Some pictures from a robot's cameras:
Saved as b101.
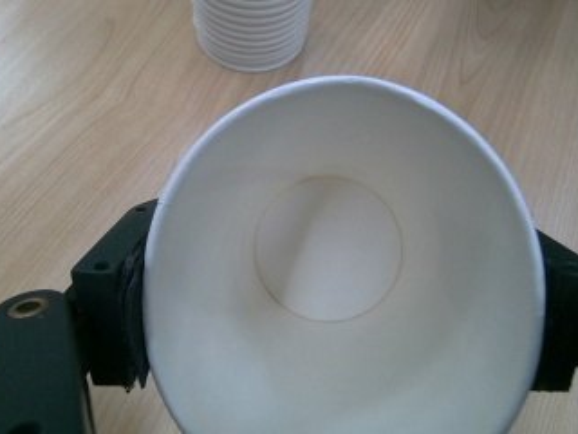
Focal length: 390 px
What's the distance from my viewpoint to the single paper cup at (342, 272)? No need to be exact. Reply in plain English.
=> The single paper cup at (342, 272) sits about 115 millimetres away.
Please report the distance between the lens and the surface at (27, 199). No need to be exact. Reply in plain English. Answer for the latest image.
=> Approximately 200 millimetres.
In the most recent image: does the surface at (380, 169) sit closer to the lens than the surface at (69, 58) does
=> Yes
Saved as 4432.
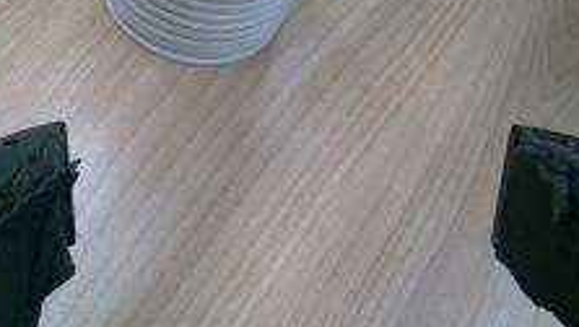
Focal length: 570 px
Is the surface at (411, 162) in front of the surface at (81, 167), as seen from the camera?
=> No
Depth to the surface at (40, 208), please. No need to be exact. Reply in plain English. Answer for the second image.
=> Roughly 86 millimetres from the viewpoint.
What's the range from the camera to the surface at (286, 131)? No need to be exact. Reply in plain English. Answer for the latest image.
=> Roughly 204 millimetres.
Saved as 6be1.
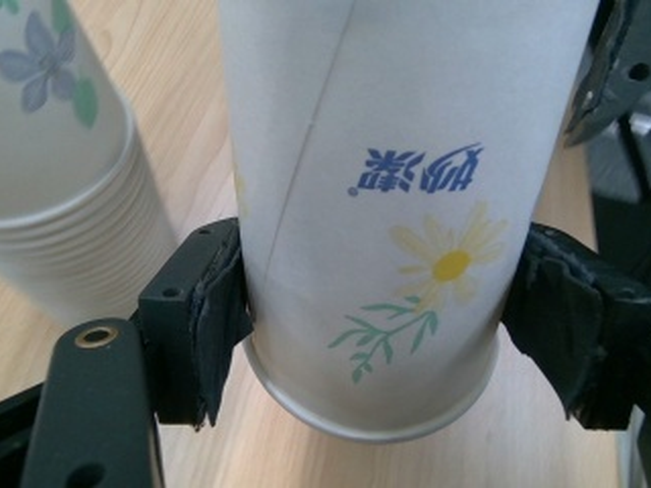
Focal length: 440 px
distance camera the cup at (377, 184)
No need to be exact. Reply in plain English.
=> Roughly 64 millimetres from the viewpoint.
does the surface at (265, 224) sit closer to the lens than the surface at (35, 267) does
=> Yes
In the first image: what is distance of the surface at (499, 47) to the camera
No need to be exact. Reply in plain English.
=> About 273 millimetres.
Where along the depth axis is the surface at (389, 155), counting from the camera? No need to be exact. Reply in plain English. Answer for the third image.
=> About 61 millimetres.
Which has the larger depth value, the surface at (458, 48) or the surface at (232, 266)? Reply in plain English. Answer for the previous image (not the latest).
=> The surface at (458, 48), I'd say.
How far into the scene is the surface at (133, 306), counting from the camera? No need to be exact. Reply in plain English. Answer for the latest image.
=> Depth: 208 millimetres.
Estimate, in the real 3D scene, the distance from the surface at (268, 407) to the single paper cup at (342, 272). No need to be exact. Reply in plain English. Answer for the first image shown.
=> It comes to 45 millimetres.
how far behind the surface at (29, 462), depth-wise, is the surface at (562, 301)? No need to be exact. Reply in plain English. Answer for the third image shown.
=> Approximately 34 millimetres.
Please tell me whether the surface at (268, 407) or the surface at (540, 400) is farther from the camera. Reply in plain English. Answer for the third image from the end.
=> Looks like the surface at (540, 400).
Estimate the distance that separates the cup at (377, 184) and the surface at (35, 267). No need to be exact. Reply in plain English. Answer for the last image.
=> It comes to 143 millimetres.
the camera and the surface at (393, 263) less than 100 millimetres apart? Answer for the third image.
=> Yes
